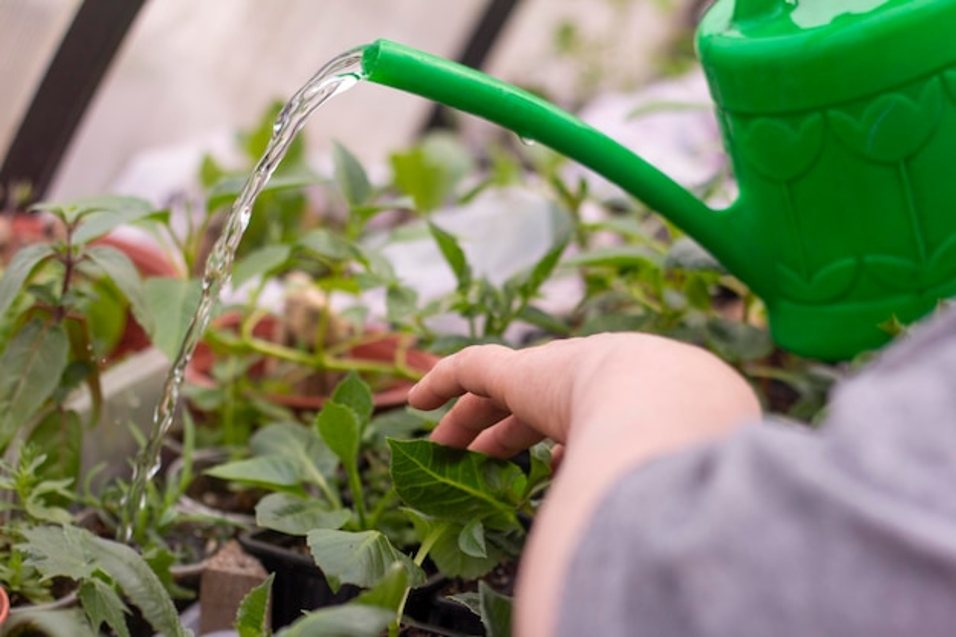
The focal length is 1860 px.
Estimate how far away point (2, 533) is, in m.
0.995
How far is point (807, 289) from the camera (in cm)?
104.1
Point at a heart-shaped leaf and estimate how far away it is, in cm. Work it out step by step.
Location: (454, 480)
Edges: (391, 466), (521, 495)
Span in the image = sqrt((521 - 391)**2 + (495 - 466)**2) = 133 px
True span ~ 6.4 cm
Depth = focal length * true span / span in the image = 1860 * 6.4 / 133 = 89.5 cm
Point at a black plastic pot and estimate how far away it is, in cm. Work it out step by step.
Location: (292, 576)
Edges: (251, 532), (321, 607)
Span in the image = sqrt((321 - 251)**2 + (607 - 532)**2) = 103 px
True span ~ 5.5 cm
Depth = focal length * true span / span in the image = 1860 * 5.5 / 103 = 99.3 cm
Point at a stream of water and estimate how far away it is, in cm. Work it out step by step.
Location: (226, 255)
Edges: (121, 539), (355, 49)
Span in the image = sqrt((355 - 121)**2 + (539 - 49)**2) = 543 px
True span ~ 29.1 cm
Depth = focal length * true span / span in the image = 1860 * 29.1 / 543 = 99.7 cm
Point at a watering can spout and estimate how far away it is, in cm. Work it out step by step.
Location: (545, 132)
Edges: (368, 46), (726, 229)
Span in the image = sqrt((726 - 368)**2 + (229 - 46)**2) = 402 px
True span ~ 21.3 cm
Depth = focal length * true span / span in the image = 1860 * 21.3 / 402 = 98.6 cm
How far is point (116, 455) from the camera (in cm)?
118.0
